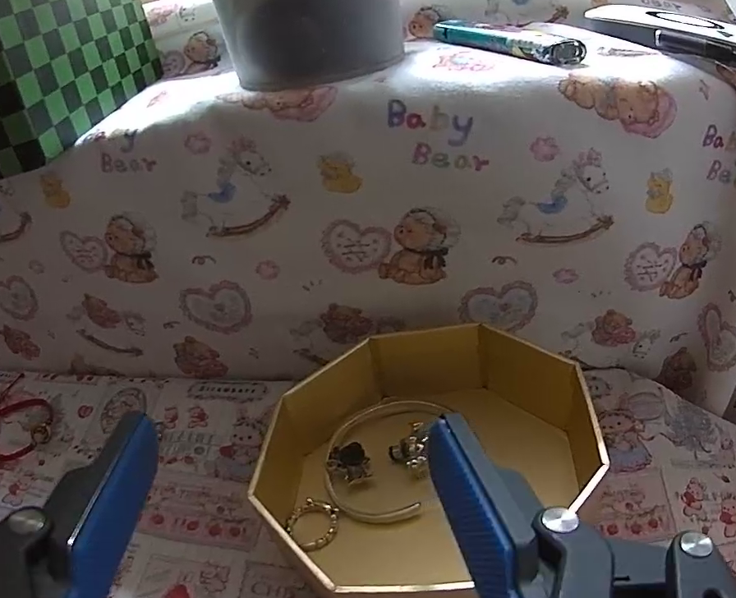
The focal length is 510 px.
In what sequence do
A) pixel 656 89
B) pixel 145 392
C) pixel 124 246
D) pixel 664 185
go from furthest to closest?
pixel 145 392
pixel 124 246
pixel 664 185
pixel 656 89

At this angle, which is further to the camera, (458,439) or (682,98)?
(682,98)

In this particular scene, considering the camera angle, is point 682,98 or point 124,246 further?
point 124,246

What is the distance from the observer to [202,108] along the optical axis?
17.9 cm

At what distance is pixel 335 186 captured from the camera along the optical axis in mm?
194

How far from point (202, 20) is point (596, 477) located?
29.5 cm

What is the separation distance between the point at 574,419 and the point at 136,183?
20.6 cm

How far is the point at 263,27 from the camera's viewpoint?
17.3 cm

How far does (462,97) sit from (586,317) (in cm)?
12.1

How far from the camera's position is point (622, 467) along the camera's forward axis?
19.1cm

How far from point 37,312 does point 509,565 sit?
11.04 inches

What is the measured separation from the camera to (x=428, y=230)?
0.205m

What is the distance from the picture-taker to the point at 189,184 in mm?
195

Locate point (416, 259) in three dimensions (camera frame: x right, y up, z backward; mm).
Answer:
(21, 16, -214)

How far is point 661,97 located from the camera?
156mm

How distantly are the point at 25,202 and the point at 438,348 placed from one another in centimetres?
20.8

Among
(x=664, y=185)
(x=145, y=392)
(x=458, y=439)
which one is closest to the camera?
(x=458, y=439)

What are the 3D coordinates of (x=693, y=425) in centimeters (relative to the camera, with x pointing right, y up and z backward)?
(16.1, -6.1, -20.3)

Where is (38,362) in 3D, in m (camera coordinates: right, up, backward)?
(-0.213, -0.043, -0.275)

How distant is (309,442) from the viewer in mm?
213

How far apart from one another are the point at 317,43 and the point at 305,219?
0.073 metres

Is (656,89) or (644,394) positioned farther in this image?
(644,394)

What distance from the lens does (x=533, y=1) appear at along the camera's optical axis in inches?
9.10
